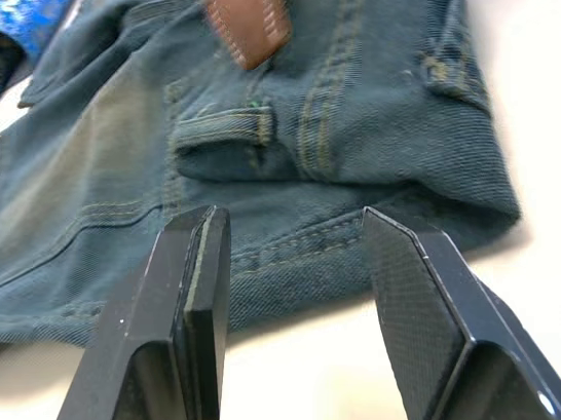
Prompt: Depth reading at point (49,285)? Roughly is fine.
Response: 22 cm

Prompt: What's the distance to point (456,9) from the camera position? Roughly is fine.
Response: 15 cm

Prompt: Depth estimate for point (132,208), please. Roughly is fine.
Response: 22 cm

Prompt: what depth is point (350,411) at
Roughly is fine.
Response: 11 cm

Prompt: How far are point (456,9) and point (441,163) from each other? Roughly is fine.
Response: 7 cm

Prompt: What distance separates point (441,163) from the camera? Roughly is fine.
Response: 13 cm

